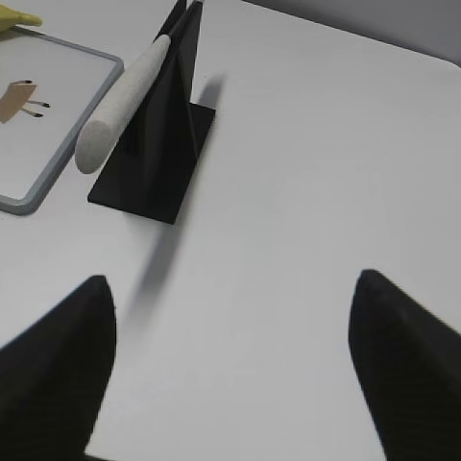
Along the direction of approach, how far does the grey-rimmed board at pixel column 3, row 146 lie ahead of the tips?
about 30.8 cm

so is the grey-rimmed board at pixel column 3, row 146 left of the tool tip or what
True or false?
true

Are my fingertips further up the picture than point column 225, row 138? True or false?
false

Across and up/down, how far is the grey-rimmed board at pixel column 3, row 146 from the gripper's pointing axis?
19.8 cm to the left, then 4.6 cm down

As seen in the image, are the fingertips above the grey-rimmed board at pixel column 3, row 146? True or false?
false

